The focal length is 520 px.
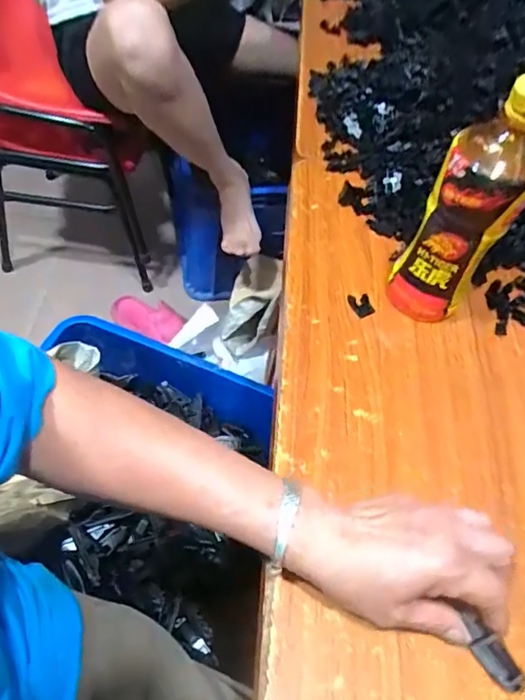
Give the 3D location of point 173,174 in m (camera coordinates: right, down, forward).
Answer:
(-0.194, -0.373, 1.157)

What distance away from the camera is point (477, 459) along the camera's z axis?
16.36 inches

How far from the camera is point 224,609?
2.153 ft

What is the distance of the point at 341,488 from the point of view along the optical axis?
15.42 inches

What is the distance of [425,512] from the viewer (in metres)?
0.33

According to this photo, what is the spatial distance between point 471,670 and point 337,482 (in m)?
0.15

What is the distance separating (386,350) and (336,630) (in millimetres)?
246

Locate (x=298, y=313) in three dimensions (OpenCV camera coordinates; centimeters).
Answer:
(3.2, -3.2, 48.5)

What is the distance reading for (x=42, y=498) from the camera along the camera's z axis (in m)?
0.63

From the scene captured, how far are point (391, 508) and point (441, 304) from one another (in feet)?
0.72

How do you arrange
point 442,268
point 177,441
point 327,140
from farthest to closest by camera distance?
point 327,140, point 442,268, point 177,441

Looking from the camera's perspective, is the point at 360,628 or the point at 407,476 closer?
the point at 360,628

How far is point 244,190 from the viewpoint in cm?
101.7

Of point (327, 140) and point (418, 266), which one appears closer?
point (418, 266)

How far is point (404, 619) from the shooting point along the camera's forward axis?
1.009 feet

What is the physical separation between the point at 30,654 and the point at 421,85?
68.1cm

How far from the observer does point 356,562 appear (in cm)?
30.1

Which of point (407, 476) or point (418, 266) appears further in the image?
point (418, 266)

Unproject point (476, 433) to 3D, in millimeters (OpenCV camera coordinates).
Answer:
(175, 70, 429)

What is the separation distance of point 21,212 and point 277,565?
1.32 meters

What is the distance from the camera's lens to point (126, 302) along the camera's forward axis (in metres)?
1.22

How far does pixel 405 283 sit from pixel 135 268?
1.00 meters

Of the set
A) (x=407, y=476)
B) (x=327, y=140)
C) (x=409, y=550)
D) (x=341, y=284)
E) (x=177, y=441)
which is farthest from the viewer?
(x=327, y=140)
